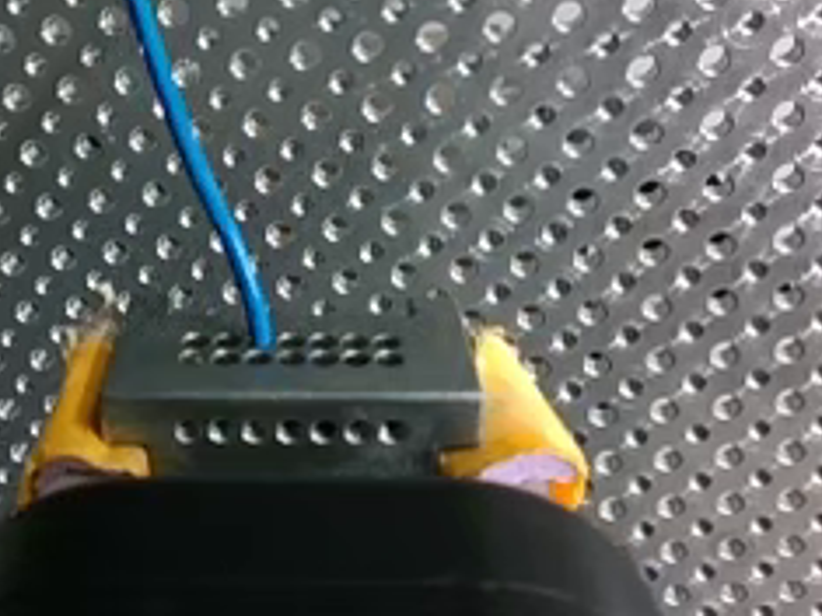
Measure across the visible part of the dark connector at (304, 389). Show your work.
True size ≈ 4.1 cm
Opposite edges: (103, 387), (477, 392)
Size in the image = √((477 - 103)² + (392 - 387)²) = 374 px
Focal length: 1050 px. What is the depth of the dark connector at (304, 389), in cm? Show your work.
Distance = focal length × true size / size in the image = 1050 × 4.1 / 374 = 11.5 cm
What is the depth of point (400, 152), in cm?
34.1
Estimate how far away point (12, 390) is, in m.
0.41
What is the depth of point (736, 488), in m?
0.37
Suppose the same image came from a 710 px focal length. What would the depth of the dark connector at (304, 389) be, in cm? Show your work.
Distance = focal length × true size / size in the image = 710 × 4.1 / 374 = 7.8 cm
